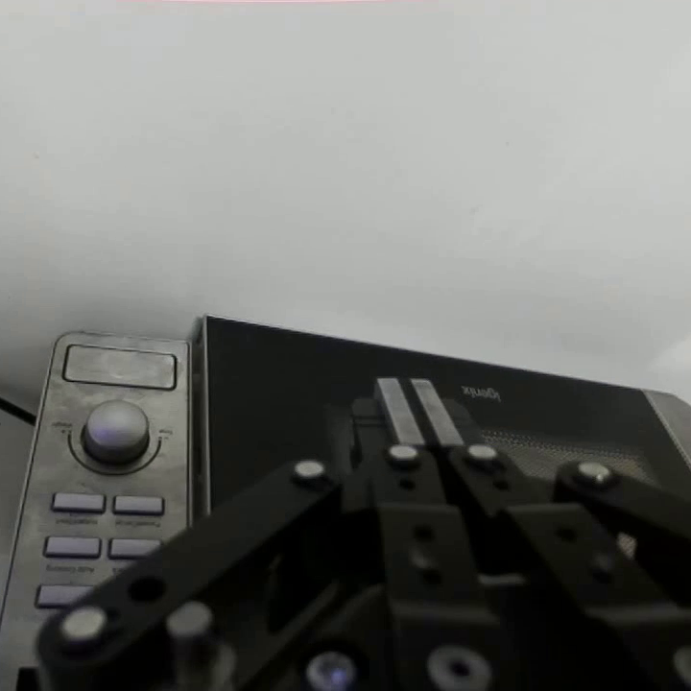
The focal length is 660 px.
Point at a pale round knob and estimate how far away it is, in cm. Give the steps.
Position in the image: (116, 425)
Opposite edges: (83, 432), (148, 432)
Size in the image = 148 - 83 = 65 px
Physical size ≈ 3.1 cm
Depth = focal length × physical size / size in the image = 660 × 3.1 / 65 = 31.5 cm
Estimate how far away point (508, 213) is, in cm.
36.5
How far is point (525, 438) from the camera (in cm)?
39.4
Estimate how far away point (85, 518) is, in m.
0.298
